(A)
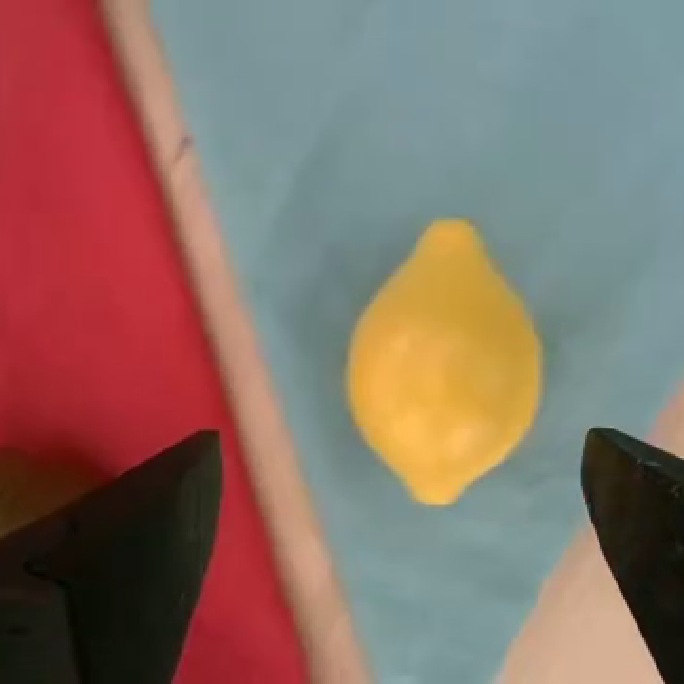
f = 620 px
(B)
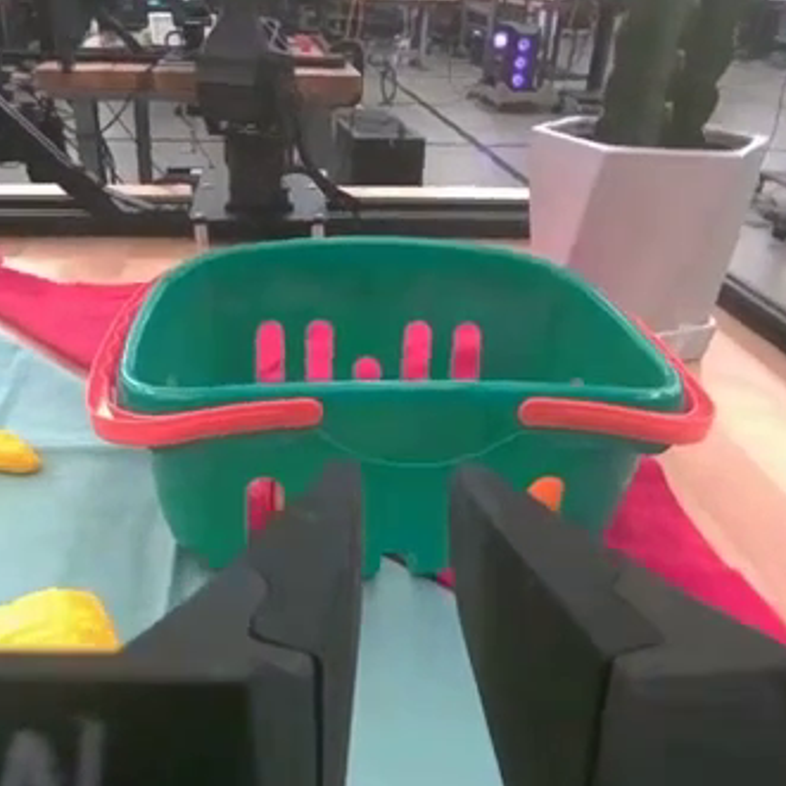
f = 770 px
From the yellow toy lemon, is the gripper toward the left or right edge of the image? right
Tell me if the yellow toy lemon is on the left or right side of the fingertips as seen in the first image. right
